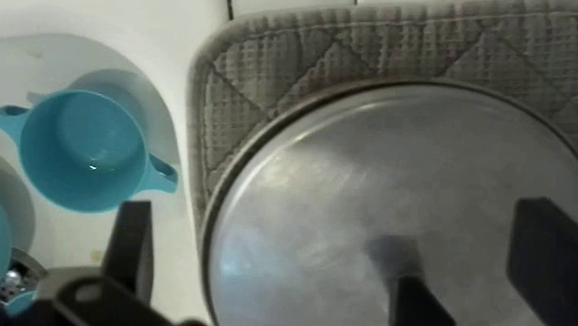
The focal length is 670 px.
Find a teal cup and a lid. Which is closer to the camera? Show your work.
Teal cup: pixel (90, 166), depth ≈ 54.0 cm
Lid: pixel (362, 212), depth ≈ 25.4 cm
Compare the depths: 25.4 < 54.0
Answer: lid
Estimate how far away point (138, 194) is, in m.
0.525
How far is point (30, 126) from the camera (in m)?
0.489
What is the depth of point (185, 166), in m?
0.341
